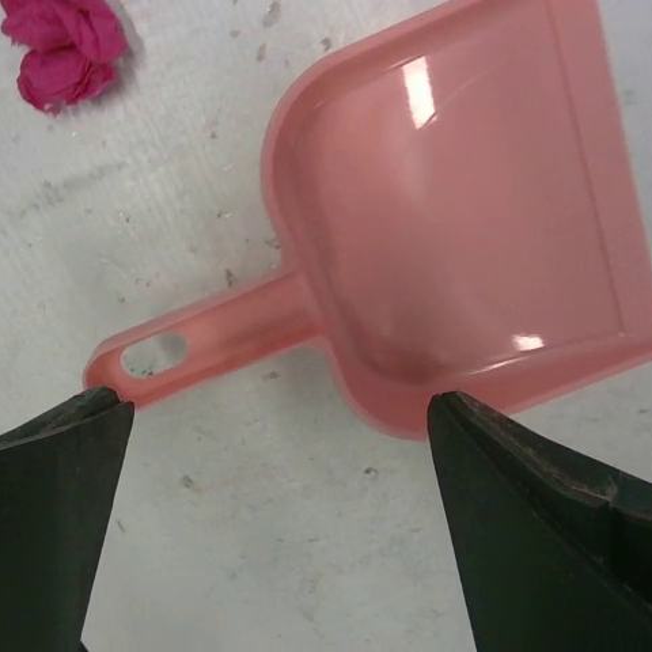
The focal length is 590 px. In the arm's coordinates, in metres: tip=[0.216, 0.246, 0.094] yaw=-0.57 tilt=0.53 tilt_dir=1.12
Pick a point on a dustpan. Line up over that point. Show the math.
Dustpan: pixel (463, 204)
Going straight down, the gripper lands at: (287, 332)
Gap right in the picture ≈ 0.061 m
Gap up in the picture ≈ 0.036 m
Picture right, in the arm's axes = (cos(yaw), sin(yaw)) = (cos(-0.57), sin(-0.57)) = (0.842, -0.540)
Picture up, in the arm's axes = (-sin(yaw), cos(yaw)) = (0.540, 0.842)
Move = gap right * picture right + gap up * picture up = 0.061 * (0.842, -0.540) + 0.036 * (0.540, 0.842) = (0.071, -0.003) m
Goal = tip + move = (0.216, 0.246) + (0.071, -0.003) = (0.287, 0.243) m
Distance to move = sqrt(0.071^2 + (-0.003)^2) = 0.071 m
Lined up to begin with (within 0.02 m)? 0.071 >= 0.02, so no
